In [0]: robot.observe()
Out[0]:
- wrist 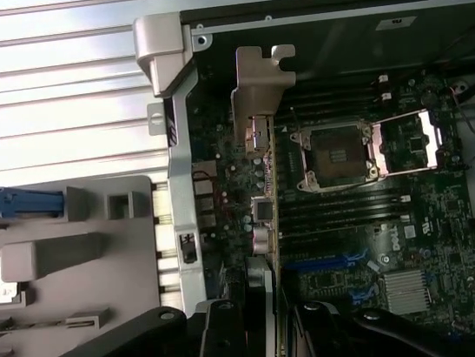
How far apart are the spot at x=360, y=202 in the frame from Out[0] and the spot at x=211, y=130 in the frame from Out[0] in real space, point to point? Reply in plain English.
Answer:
In the real scene, the spot at x=360, y=202 in the frame from Out[0] and the spot at x=211, y=130 in the frame from Out[0] are separated by 7.3 inches, point to point.
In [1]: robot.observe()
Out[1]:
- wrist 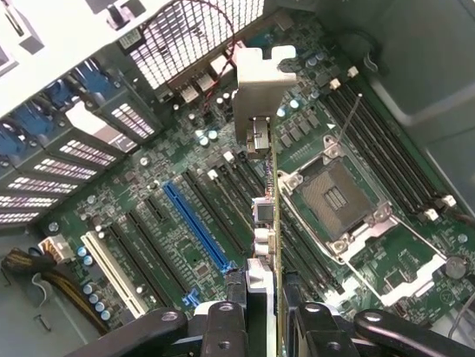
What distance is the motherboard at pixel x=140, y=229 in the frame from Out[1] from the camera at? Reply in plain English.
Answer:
The z-distance from the camera to the motherboard at pixel x=140, y=229 in the frame from Out[1] is 11.9 inches.
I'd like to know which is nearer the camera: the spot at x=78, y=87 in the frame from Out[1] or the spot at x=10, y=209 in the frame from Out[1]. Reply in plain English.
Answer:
The nearer to the camera, of the spot at x=78, y=87 in the frame from Out[1] and the spot at x=10, y=209 in the frame from Out[1], is the spot at x=78, y=87 in the frame from Out[1].
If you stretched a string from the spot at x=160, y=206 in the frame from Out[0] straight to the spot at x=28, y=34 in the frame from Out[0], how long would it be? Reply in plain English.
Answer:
The real-world distance between the spot at x=160, y=206 in the frame from Out[0] and the spot at x=28, y=34 in the frame from Out[0] is approximately 10.6 inches.
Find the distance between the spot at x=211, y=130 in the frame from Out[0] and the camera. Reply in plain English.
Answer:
Measured from the camera, the spot at x=211, y=130 in the frame from Out[0] is 15.3 inches away.
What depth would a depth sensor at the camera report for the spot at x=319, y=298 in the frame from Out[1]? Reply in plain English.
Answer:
Judging by eye, the spot at x=319, y=298 in the frame from Out[1] is 11.7 inches from the camera.
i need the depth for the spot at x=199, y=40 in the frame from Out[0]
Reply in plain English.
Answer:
Along the camera's viewing axis, the spot at x=199, y=40 in the frame from Out[0] is 9.8 inches out.
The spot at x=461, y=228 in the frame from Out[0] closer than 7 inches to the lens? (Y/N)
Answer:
N
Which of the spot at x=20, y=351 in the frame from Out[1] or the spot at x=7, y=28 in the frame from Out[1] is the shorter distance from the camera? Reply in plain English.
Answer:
Comparing the spot at x=20, y=351 in the frame from Out[1] and the spot at x=7, y=28 in the frame from Out[1], the smaller distance from the camera belongs to the spot at x=20, y=351 in the frame from Out[1].
